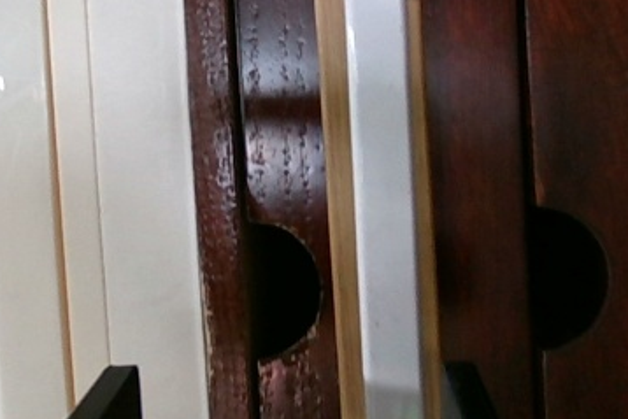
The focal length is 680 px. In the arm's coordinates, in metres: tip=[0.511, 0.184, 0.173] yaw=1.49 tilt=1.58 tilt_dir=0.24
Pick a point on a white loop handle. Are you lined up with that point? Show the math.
White loop handle: pixel (390, 232)
Going straight down, the gripper lands at: (377, 349)
Offset right in the image: about -0.027 m
Offset up in the image: about -0.010 m, ignoring height (the point only appears above the landing spot because of the viewpoint)
Image right, in the arm's axes = (cos(yaw), sin(yaw)) = (cos(1.49), sin(1.49)) = (0.081, 0.997)
Image up, in the arm's axes = (-sin(yaw), cos(yaw)) = (-0.997, 0.081)
Move = offset right * image right + offset up * image up = -0.027 * (0.081, 0.997) + (-0.010) * (-0.997, 0.081) = (0.008, -0.028) m
New position = tip + move = (0.511, 0.184) + (0.008, -0.028) = (0.519, 0.156) m
Length of the move = sqrt(0.008^2 + (-0.028)^2) = 0.029 m
Lined up (within 0.02 m)? 0.029 >= 0.02, so no
